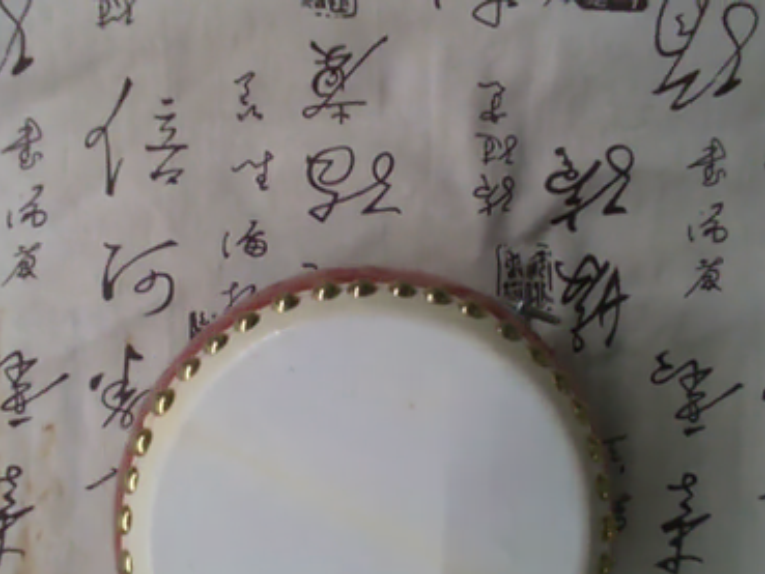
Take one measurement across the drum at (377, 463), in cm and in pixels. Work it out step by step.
Actual size ~ 15.9 cm
Edges: (120, 467), (601, 460)
Size in the image = sqrt((601 - 120)**2 + (467 - 460)**2) = 481 px
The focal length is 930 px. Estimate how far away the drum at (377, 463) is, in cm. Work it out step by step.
Depth = focal length * actual size / size in the image = 930 * 15.9 / 481 = 30.7 cm
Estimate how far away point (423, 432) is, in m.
0.301
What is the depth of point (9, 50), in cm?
40.6
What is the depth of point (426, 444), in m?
0.301
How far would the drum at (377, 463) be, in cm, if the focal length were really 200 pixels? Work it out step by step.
Depth = focal length * actual size / size in the image = 200 * 15.9 / 481 = 6.6 cm
